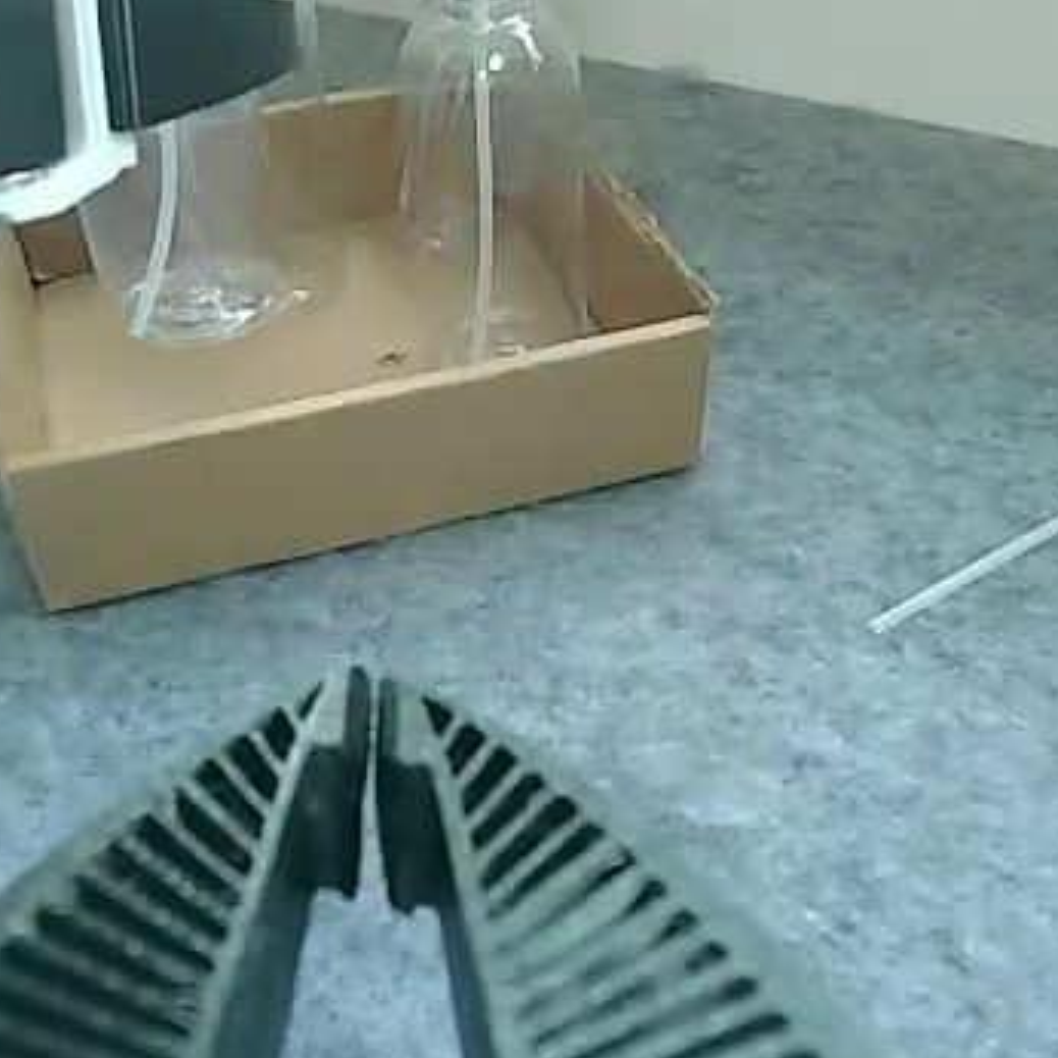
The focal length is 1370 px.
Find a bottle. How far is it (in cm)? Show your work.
Pixel: (490, 129)
Edge pixels: (401, 49), (569, 43)
Apparent span = √((569 - 401)² + (49 - 43)²) = 168 px
Actual span ≈ 3.9 cm
Distance from the camera = focal length × actual span / apparent span = 1370 × 3.9 / 168 = 31.8 cm
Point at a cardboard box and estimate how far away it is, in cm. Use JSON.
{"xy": [151, 466], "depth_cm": 27.6}
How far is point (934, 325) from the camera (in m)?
0.36
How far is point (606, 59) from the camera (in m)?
0.52
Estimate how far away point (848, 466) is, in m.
0.32
